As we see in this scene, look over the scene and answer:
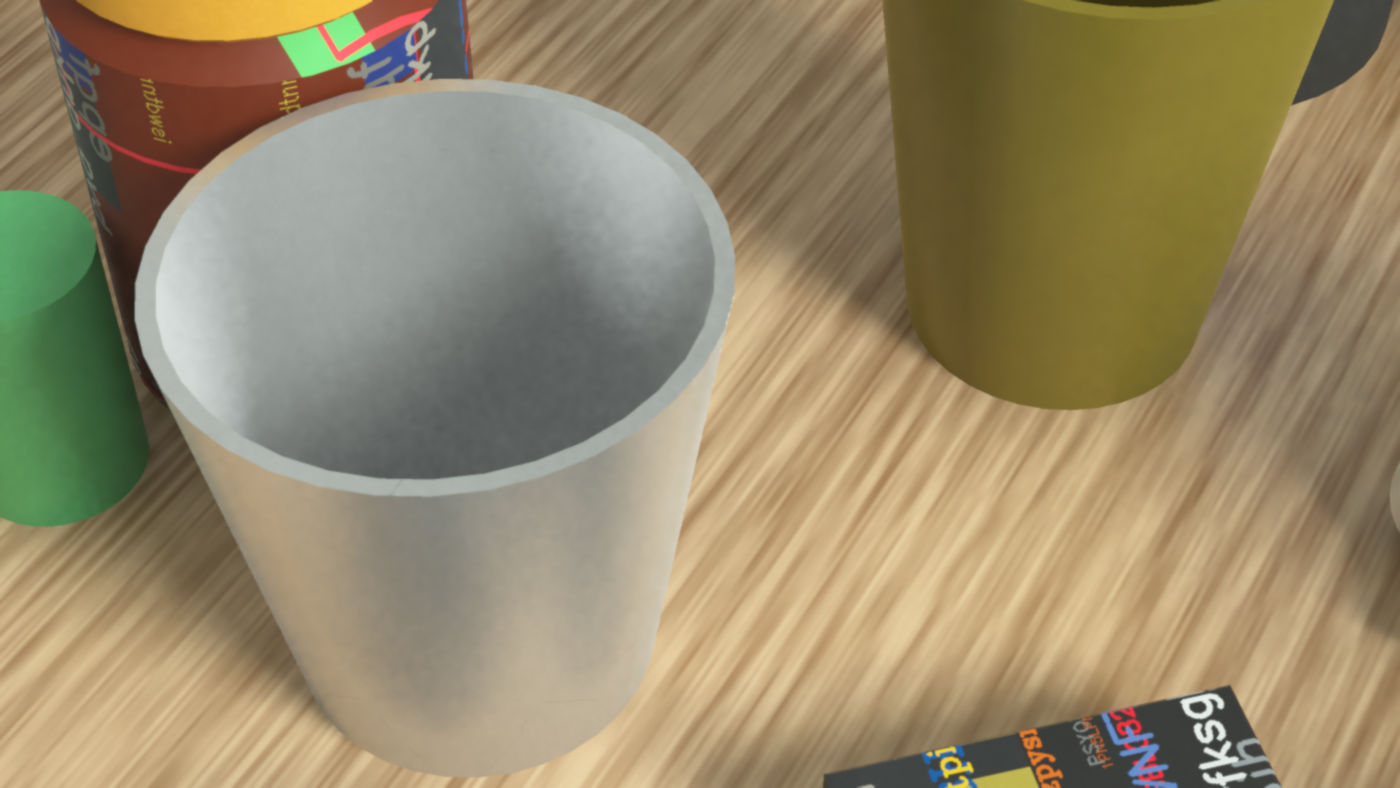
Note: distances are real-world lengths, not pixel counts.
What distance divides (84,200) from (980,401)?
19.0 centimetres

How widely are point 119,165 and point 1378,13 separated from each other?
0.27m

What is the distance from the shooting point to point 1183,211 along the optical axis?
0.40m

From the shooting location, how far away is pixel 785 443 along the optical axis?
0.44 m

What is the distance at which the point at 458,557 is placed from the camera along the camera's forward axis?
12.93 inches

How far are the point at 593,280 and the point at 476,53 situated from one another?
0.14 meters

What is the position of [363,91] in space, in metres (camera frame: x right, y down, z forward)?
(-0.054, -0.048, 0.372)

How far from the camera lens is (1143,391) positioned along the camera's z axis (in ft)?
1.46

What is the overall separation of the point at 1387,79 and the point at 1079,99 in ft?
0.53

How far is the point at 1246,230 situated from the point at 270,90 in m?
0.21

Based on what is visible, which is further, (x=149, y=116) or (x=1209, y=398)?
(x=1209, y=398)

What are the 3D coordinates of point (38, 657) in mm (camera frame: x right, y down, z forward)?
(-114, 46, 404)

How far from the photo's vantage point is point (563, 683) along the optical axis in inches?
14.53

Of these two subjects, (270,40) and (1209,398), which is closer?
(270,40)

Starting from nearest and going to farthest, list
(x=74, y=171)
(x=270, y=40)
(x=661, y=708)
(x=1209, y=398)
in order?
(x=270, y=40)
(x=661, y=708)
(x=1209, y=398)
(x=74, y=171)

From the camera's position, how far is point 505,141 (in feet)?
1.24

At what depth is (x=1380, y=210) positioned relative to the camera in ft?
1.58

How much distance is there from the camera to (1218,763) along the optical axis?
14.00 inches

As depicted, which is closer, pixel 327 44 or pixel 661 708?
pixel 327 44

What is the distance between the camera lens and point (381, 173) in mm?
379

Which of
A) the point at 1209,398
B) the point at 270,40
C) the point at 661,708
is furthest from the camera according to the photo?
the point at 1209,398

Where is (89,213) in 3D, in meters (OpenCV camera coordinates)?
(-0.126, -0.037, 0.481)

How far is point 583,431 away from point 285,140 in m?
0.08
